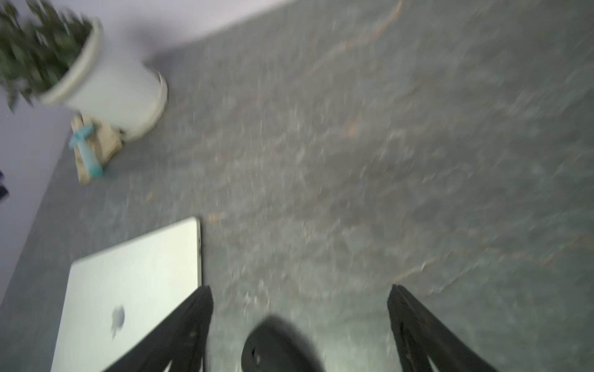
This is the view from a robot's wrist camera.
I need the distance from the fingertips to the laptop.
15.2 inches
